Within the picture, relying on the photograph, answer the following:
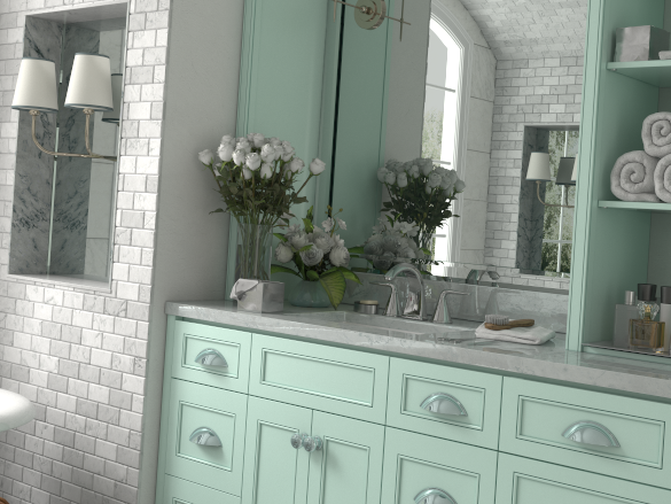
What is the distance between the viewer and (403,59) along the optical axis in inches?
157

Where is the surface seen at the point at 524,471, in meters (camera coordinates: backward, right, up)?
(-2.79, 0.52, -0.60)

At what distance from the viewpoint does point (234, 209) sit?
3680 mm

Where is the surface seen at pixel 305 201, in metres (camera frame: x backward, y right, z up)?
(-3.82, -0.11, 0.19)

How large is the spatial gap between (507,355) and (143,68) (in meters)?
1.81

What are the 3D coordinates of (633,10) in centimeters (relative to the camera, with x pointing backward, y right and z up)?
(-311, 93, 75)

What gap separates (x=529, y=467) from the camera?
2.78 metres

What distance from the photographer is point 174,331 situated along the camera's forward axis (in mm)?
3764

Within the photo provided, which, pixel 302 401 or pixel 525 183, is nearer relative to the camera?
pixel 302 401

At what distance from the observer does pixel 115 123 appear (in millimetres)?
4197

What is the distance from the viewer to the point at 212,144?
3.91 m

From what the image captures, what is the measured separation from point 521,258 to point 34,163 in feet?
7.00

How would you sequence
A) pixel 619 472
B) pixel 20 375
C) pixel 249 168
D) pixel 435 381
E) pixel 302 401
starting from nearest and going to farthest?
1. pixel 619 472
2. pixel 435 381
3. pixel 302 401
4. pixel 249 168
5. pixel 20 375

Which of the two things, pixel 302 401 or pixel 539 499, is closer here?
pixel 539 499

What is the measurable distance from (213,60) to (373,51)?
2.16 feet

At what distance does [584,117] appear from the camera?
2992 millimetres

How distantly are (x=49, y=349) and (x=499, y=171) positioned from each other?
75.7 inches

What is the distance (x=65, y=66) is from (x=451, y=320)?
206cm

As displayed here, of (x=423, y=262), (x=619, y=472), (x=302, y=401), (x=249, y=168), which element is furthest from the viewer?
(x=423, y=262)

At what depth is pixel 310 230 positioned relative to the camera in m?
3.92

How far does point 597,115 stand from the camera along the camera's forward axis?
9.76 feet

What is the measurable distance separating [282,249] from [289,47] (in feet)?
2.77
